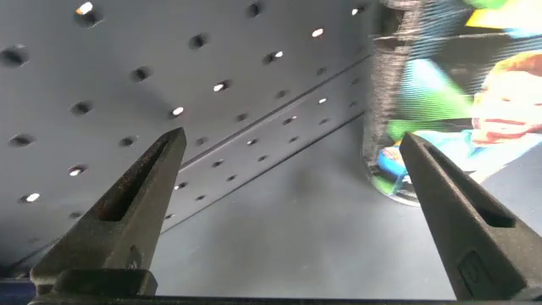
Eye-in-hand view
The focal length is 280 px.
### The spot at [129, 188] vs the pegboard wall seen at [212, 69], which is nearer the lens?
spot at [129, 188]

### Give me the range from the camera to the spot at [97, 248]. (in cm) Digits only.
7.0

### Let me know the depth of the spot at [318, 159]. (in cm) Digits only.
19.4

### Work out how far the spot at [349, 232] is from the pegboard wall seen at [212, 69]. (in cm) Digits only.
12.0

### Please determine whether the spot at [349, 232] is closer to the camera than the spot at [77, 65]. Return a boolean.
false

